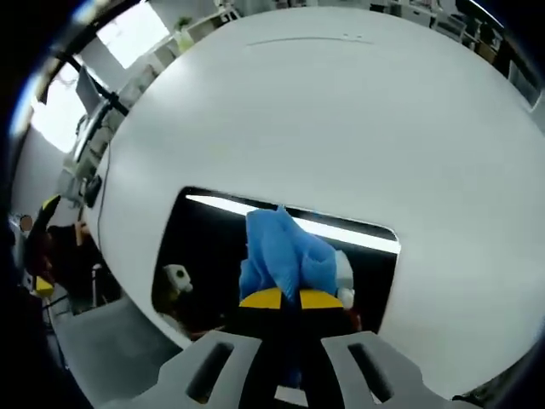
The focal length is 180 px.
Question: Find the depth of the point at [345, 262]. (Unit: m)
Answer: about 0.118 m

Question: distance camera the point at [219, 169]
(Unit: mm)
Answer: about 187 mm

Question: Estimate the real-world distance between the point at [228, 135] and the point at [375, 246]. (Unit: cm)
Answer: about 19.8 cm

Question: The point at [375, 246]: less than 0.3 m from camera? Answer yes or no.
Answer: yes

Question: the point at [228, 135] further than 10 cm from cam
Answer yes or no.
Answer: yes

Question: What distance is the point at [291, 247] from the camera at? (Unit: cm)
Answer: about 11.5 cm

